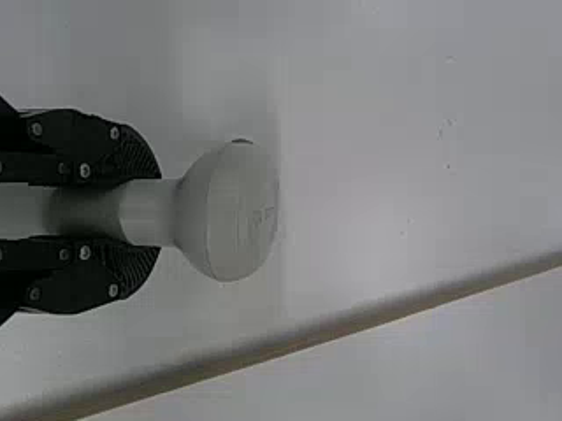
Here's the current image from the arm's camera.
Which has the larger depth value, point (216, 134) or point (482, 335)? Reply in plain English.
That's point (482, 335).
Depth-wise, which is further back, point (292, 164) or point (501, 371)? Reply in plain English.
Point (501, 371) is further.
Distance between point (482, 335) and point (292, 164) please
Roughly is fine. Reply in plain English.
Around 0.24 m.
